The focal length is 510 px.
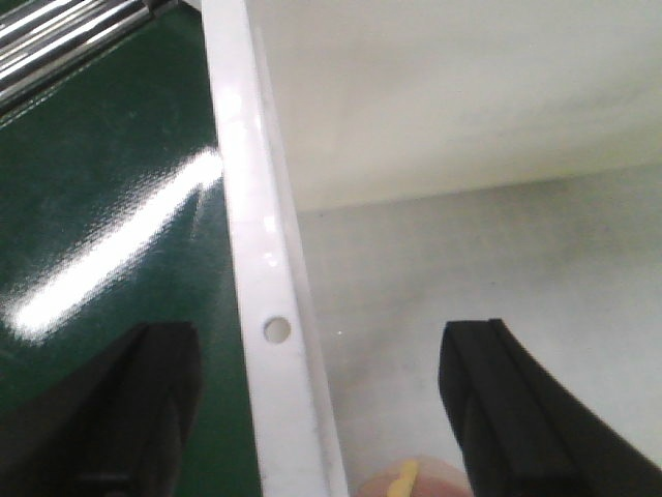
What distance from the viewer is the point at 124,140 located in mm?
406

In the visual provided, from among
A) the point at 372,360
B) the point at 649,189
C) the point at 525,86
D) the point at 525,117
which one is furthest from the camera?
the point at 649,189

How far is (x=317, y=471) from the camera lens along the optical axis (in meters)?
0.115

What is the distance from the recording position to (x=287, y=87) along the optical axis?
0.250 metres

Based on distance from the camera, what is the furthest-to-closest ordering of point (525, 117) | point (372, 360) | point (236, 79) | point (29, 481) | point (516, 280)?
point (516, 280) > point (372, 360) > point (525, 117) > point (236, 79) > point (29, 481)

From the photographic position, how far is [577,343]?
1.181 feet

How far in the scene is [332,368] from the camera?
34.1 cm

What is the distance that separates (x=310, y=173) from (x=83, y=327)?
18.3 centimetres

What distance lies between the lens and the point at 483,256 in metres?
0.380

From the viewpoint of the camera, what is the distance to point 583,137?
1.168 feet

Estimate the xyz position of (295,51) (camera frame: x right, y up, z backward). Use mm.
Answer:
(-10, 79, -231)

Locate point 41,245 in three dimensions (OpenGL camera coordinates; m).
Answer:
(-0.194, -0.013, -0.365)

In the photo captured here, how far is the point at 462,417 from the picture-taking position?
0.099 m

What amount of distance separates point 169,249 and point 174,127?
105 mm

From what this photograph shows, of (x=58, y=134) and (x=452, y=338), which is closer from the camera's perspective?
(x=452, y=338)

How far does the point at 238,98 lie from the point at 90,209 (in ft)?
0.859

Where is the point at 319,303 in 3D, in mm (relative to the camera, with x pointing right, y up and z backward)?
(2, -53, -355)

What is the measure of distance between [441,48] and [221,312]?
0.221 m

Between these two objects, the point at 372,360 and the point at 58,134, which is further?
the point at 58,134

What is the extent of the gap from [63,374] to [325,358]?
16.8 cm

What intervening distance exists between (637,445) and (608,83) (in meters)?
0.234

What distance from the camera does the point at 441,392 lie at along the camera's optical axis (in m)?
0.116

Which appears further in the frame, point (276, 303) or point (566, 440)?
point (276, 303)
